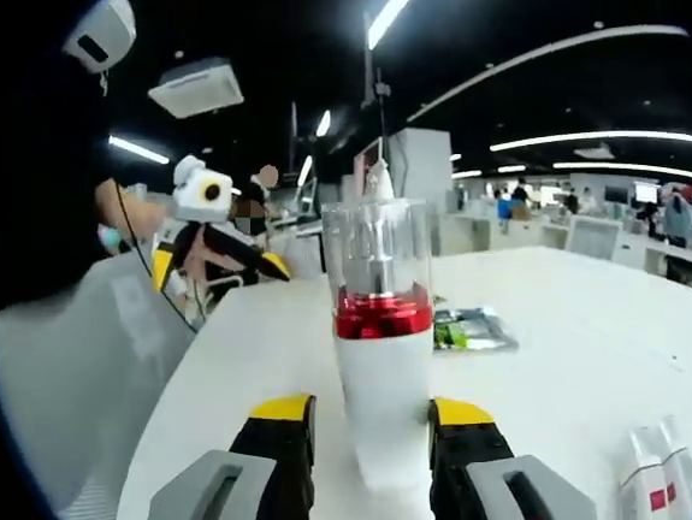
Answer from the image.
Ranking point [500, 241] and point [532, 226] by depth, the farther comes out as point [500, 241].
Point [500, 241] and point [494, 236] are 13 centimeters apart.
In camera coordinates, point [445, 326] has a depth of 31 centimeters.
